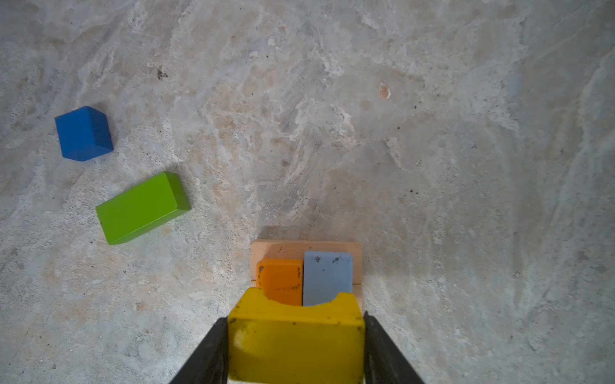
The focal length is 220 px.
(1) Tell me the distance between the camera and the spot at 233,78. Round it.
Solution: 7 inches.
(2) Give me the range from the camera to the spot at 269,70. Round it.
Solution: The spot at 269,70 sits about 7 inches away.
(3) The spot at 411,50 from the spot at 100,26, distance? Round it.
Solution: The distance is about 10 inches.
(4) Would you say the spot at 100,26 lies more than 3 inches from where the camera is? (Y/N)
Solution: Y
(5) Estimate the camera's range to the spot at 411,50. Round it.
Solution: That's 6 inches.
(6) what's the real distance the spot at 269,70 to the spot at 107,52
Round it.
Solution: That's roughly 5 inches.
